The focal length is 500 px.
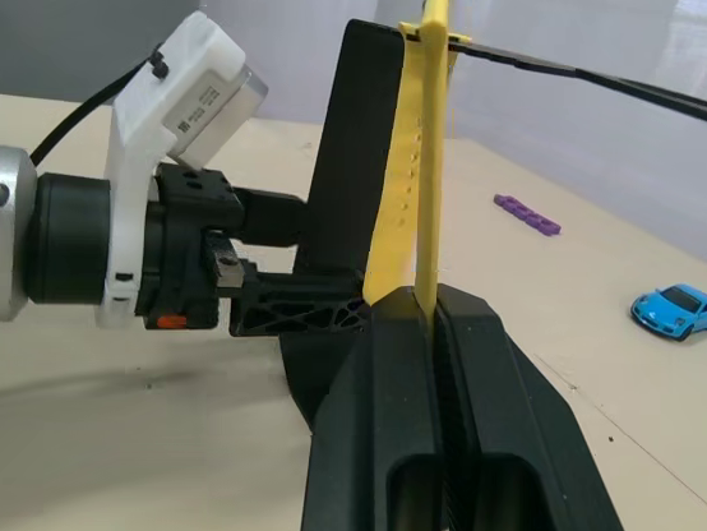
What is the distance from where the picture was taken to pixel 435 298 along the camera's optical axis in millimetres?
81

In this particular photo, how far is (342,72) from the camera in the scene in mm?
181

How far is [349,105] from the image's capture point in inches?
7.48

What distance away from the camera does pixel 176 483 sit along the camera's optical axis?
20.3 centimetres

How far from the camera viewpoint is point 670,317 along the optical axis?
15.86 inches

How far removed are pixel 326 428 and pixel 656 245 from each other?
687 millimetres

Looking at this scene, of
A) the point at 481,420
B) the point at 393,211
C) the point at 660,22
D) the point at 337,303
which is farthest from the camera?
the point at 660,22

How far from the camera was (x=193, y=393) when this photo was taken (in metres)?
0.24

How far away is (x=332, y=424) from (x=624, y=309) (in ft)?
1.46

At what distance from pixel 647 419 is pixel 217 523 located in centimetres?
25.5

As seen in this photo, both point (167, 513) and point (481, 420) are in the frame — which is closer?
point (481, 420)

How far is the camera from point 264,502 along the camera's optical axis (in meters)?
0.20

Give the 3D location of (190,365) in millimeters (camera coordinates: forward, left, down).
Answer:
(260, 82, 51)

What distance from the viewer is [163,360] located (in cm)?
26.0

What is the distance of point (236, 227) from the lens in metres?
0.21

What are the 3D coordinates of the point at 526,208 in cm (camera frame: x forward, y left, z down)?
(60.6, -21.0, -6.8)

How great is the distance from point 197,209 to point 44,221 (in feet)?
0.16

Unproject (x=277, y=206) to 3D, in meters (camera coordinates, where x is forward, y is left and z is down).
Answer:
(0.221, 0.033, -0.026)

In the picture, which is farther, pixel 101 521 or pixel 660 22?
pixel 660 22

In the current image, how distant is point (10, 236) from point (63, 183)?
0.03m

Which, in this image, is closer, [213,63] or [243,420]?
[213,63]

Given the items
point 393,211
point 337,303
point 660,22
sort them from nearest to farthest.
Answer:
point 393,211 < point 337,303 < point 660,22

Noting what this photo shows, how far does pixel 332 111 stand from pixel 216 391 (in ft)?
0.47
